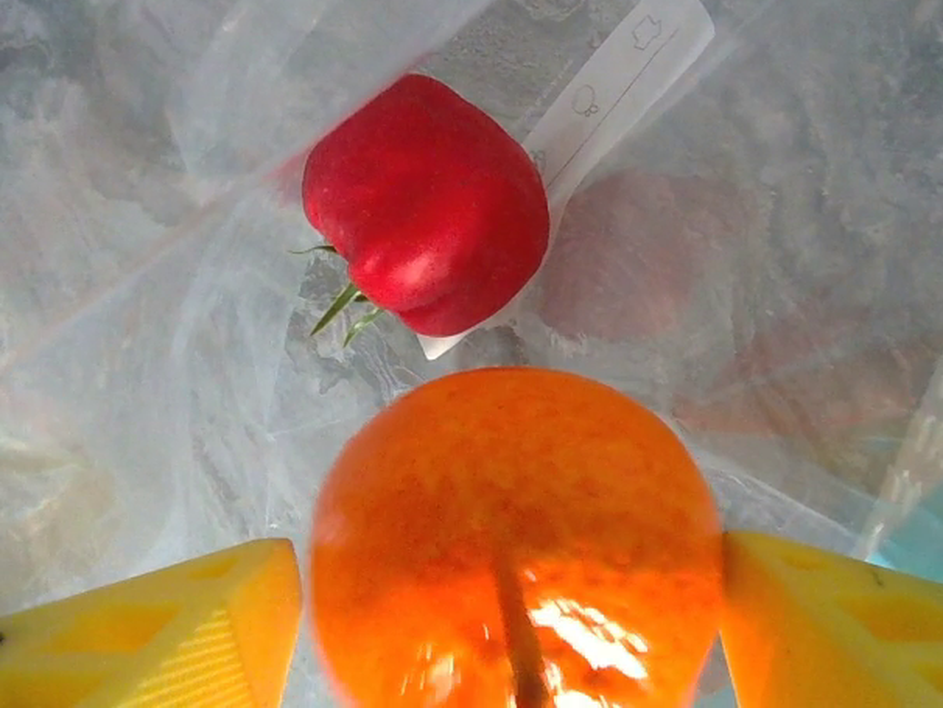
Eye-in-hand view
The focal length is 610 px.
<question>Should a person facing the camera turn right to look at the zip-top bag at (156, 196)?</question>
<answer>Yes</answer>
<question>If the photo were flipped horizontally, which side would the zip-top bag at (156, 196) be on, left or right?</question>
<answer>Right</answer>
